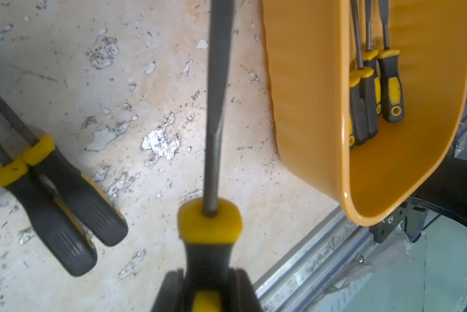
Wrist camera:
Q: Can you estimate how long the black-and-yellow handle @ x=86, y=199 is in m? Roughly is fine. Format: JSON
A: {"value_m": 0.06}
